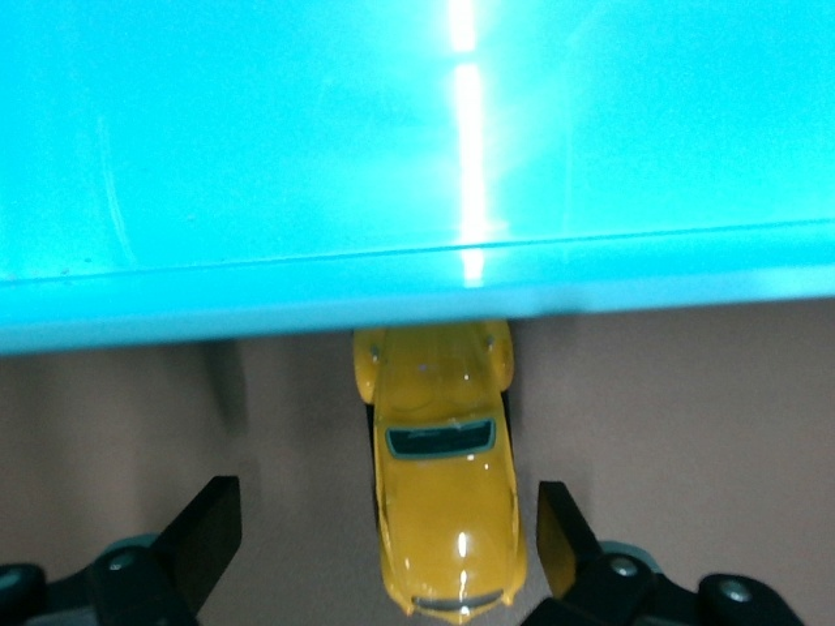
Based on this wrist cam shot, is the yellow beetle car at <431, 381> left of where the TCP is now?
no
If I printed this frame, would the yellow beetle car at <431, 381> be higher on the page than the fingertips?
yes
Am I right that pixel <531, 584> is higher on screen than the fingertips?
no
